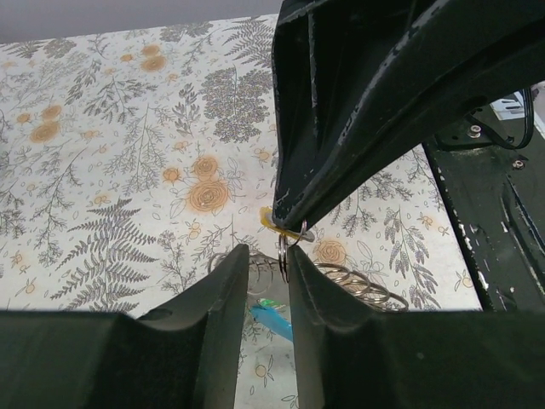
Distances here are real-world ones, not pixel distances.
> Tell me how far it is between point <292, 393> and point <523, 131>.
13.8 in
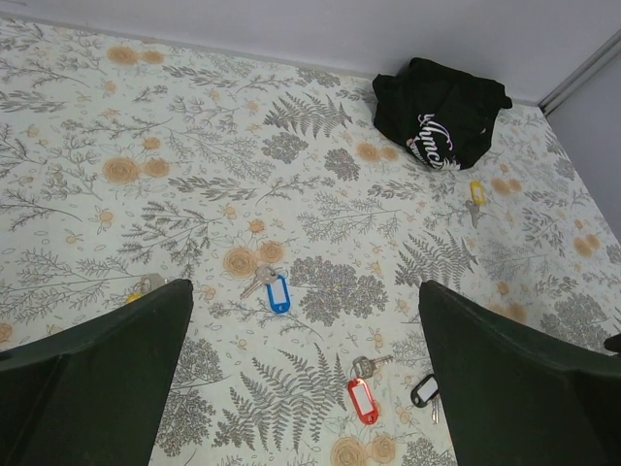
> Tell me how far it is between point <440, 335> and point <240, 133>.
18.4 in
